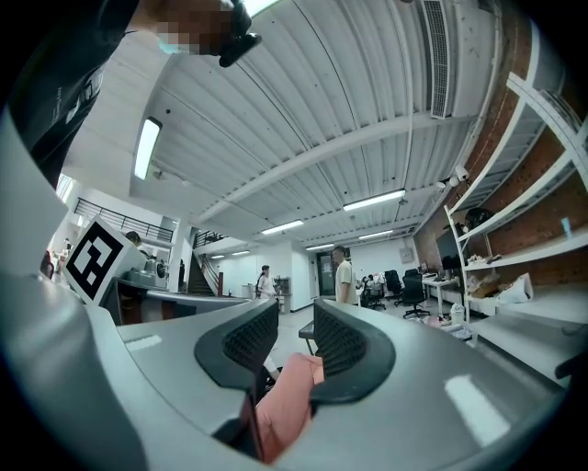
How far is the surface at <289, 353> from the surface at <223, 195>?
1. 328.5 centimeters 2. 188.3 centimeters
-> 1
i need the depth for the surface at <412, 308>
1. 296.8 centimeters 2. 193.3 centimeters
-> 1
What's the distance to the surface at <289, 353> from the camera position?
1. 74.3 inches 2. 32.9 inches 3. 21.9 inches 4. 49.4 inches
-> 1
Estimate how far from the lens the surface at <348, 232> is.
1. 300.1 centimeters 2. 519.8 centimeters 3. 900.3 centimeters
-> 2
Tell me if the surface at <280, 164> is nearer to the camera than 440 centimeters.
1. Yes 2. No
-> 1
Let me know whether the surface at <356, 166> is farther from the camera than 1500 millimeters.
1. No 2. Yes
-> 2
